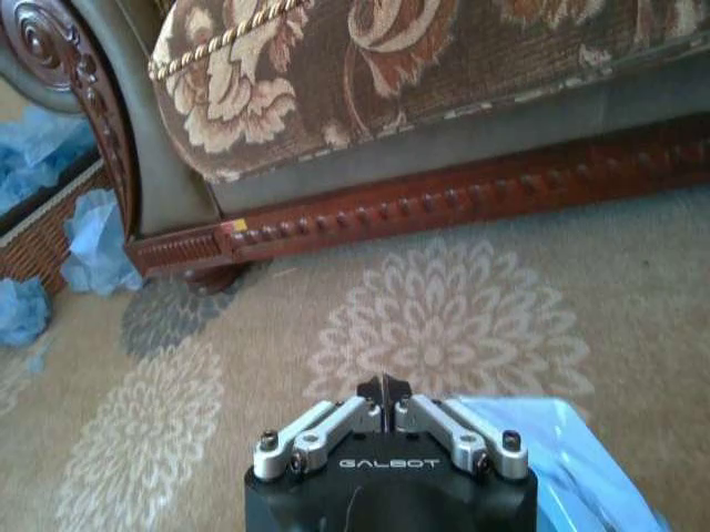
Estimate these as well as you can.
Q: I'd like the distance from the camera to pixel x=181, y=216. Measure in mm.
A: It's about 736 millimeters away.
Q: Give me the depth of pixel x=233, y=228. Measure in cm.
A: It's roughly 72.8 centimeters from the lens.
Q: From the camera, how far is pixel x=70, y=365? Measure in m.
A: I'd estimate 0.881 meters.
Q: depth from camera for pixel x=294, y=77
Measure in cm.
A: The camera is 47.1 centimeters from pixel x=294, y=77.
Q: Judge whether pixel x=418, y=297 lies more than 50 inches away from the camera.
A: no
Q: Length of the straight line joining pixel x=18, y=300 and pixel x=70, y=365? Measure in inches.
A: About 9.4 inches apart.
